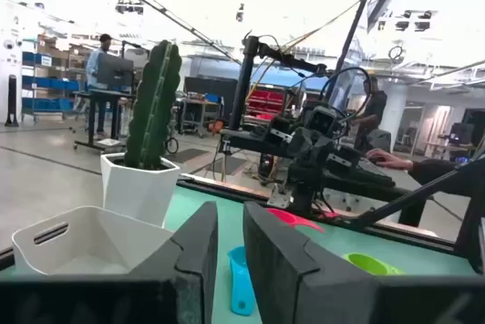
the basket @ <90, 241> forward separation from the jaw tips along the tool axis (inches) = 11.4
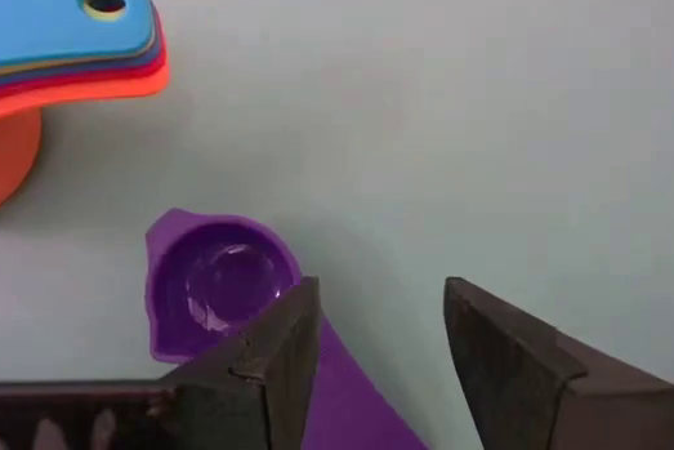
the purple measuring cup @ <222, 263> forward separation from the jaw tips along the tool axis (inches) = 1.9
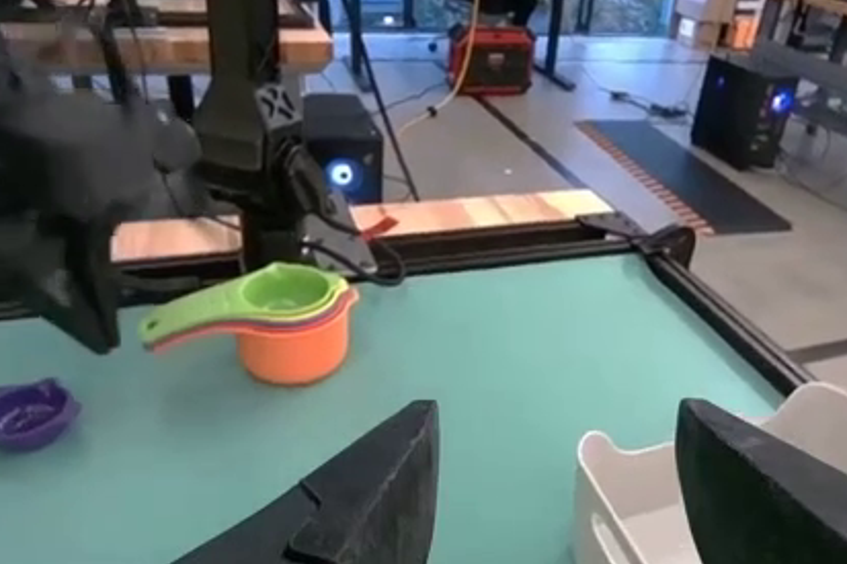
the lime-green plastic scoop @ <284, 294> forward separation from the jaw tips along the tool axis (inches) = 15.3
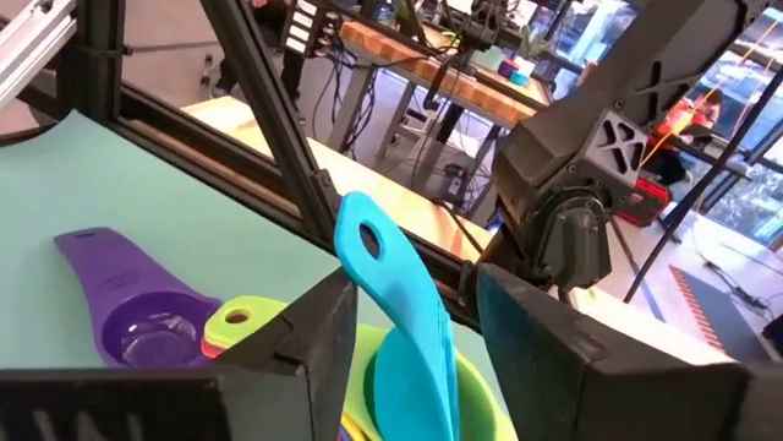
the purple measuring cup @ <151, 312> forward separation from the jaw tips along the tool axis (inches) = 3.1
